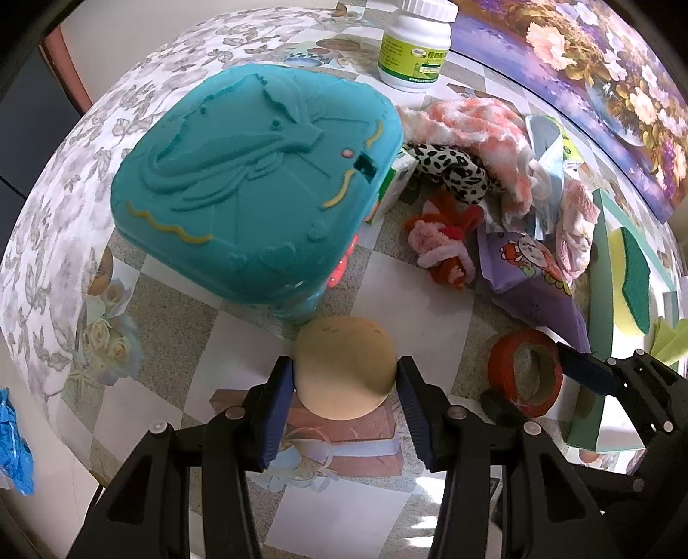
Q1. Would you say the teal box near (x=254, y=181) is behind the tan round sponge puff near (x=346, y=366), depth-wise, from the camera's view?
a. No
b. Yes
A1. a.

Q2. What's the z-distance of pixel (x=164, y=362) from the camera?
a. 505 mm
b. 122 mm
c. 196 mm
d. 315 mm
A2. b.

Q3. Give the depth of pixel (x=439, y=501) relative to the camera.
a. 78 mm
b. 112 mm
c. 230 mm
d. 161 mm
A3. b.

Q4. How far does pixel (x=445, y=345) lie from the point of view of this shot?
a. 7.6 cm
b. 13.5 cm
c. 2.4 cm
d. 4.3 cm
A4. b.

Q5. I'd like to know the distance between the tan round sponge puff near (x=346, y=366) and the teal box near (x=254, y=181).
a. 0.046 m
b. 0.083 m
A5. b.

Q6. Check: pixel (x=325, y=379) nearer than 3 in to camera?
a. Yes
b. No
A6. b.

